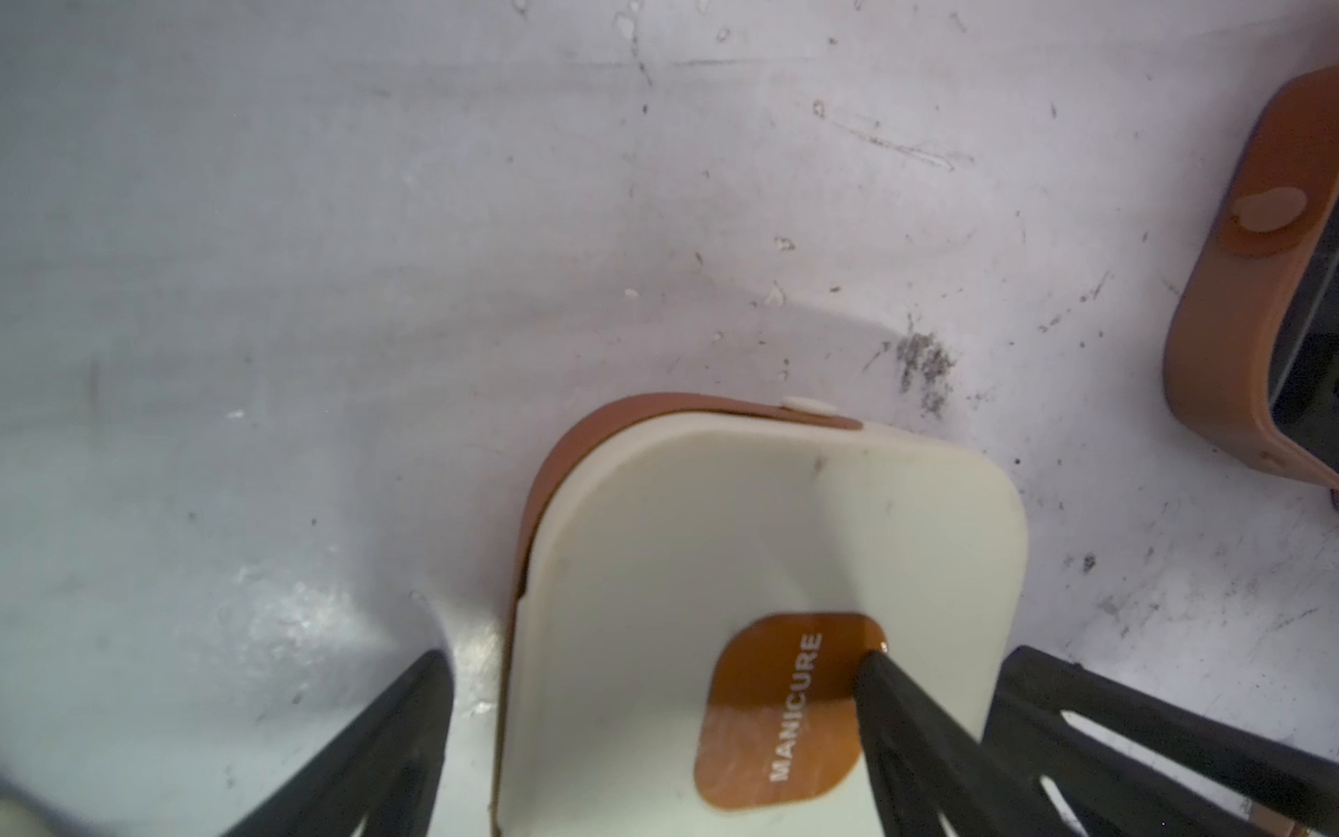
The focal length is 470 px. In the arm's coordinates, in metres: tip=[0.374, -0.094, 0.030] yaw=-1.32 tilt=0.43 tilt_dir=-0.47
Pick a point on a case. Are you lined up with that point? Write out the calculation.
Case: pixel (761, 536)
Going straight down, the gripper lands at: (660, 678)
Offset right in the picture ≈ 0.014 m
Offset up in the picture ≈ 0.031 m
Picture right, in the arm's axes = (cos(yaw), sin(yaw)) = (cos(-1.32), sin(-1.32)) = (0.248, -0.969)
Picture up, in the arm's axes = (-sin(yaw), cos(yaw)) = (0.969, 0.248)
Move = offset right * picture right + offset up * picture up = 0.014 * (0.248, -0.969) + 0.031 * (0.969, 0.248) = (0.034, -0.006) m
Target = tip + move = (0.374, -0.094) + (0.034, -0.006) = (0.408, -0.100) m
Distance to move = sqrt(0.034^2 + (-0.006)^2) = 0.035 m
Lined up (within 0.02 m)? 0.035 >= 0.02, so no
